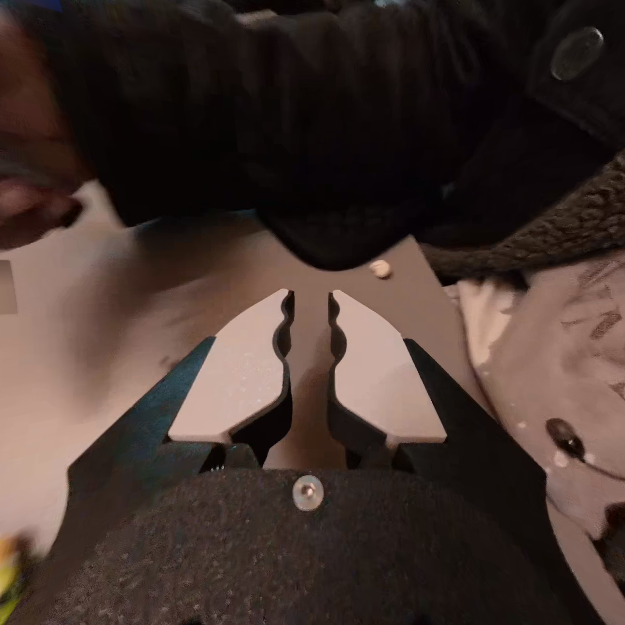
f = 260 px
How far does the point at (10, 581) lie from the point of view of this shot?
11.6 cm

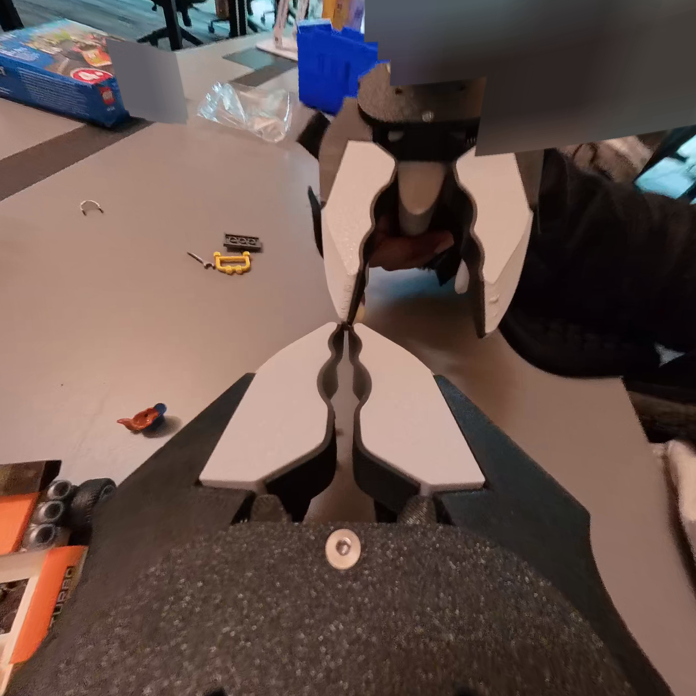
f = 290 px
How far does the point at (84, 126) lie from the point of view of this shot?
33.9 cm

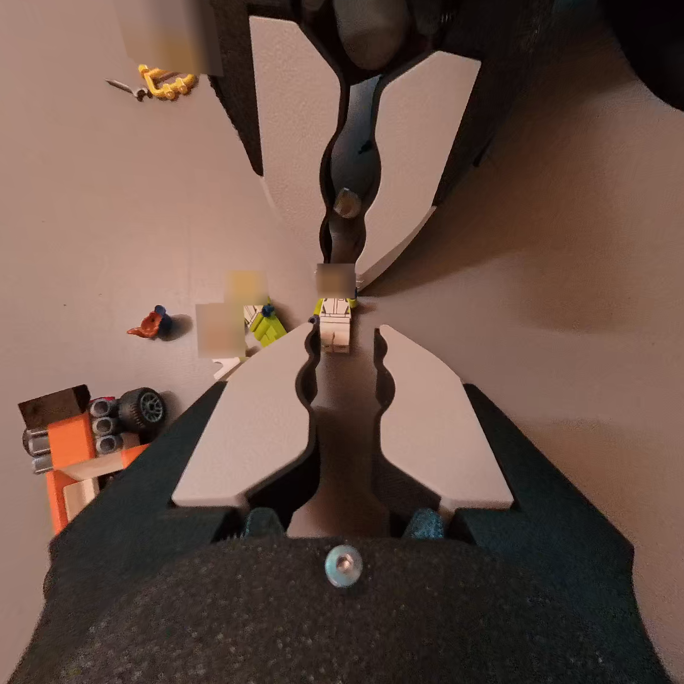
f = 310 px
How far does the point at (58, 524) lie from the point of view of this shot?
13.8 cm

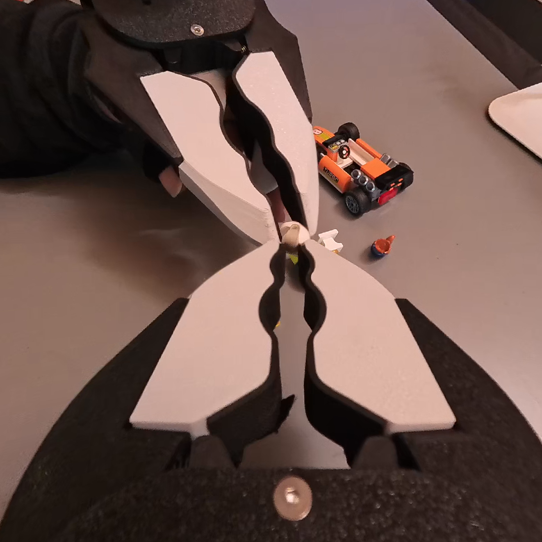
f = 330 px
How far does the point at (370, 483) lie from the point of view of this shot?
5.1 cm

